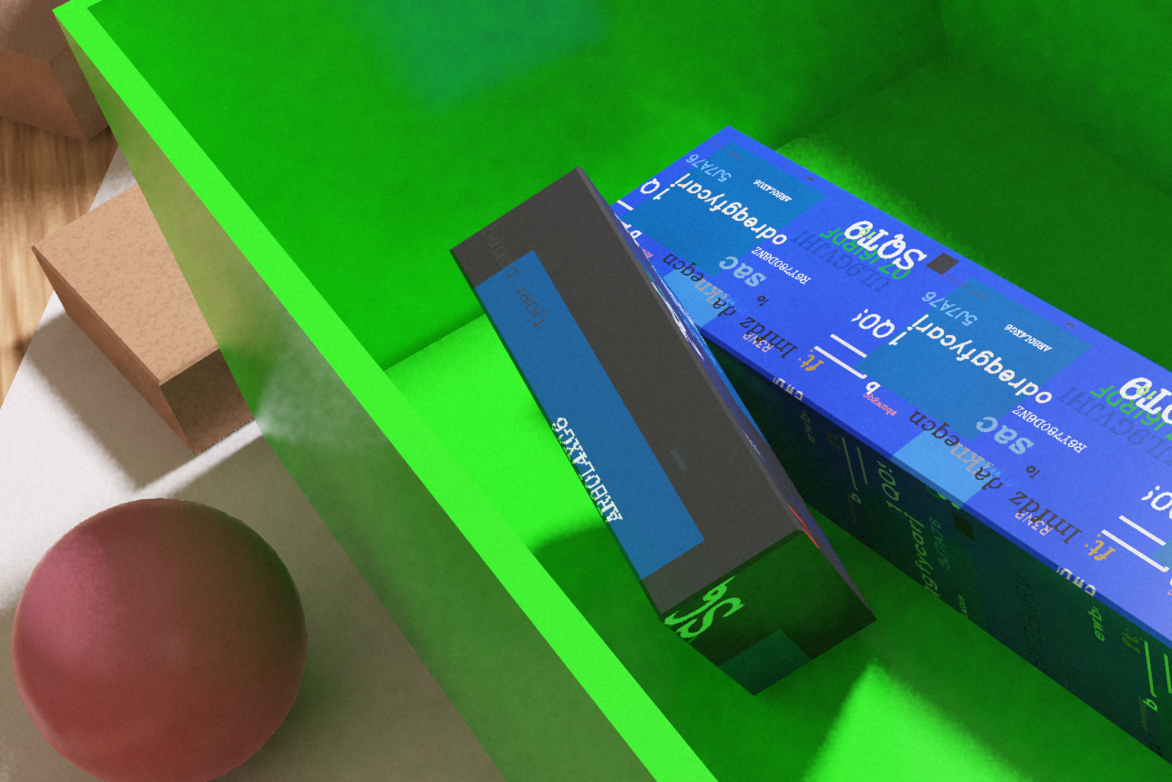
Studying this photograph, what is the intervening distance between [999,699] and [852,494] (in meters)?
0.050

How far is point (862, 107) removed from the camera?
54.2cm

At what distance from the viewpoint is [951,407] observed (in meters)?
0.409

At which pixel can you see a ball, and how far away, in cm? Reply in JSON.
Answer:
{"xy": [158, 643], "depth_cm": 40.4}

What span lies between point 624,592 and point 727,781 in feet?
0.177

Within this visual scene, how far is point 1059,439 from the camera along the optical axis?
39.6cm

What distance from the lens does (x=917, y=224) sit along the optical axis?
1.657 feet

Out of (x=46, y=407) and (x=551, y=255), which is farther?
(x=46, y=407)

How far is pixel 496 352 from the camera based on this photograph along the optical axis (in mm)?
510

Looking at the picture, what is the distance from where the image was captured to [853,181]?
0.522m

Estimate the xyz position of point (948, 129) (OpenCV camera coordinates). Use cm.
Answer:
(8.7, -6.3, 52.7)

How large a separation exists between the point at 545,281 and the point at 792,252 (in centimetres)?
8.9

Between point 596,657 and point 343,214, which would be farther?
point 343,214

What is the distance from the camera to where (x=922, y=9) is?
53.8cm

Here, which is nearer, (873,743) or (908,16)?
(873,743)

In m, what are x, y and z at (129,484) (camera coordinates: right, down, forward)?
(-0.106, 0.022, 0.514)

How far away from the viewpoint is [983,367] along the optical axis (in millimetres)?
414

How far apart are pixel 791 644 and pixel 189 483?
0.169 meters
